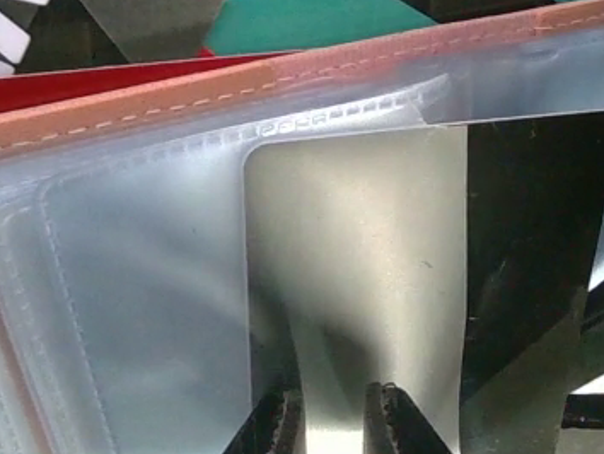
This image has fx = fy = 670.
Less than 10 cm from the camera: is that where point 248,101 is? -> yes
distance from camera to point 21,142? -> around 7.5 cm
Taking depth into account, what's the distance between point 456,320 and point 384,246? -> around 1.7 cm
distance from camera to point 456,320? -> around 9.5 cm
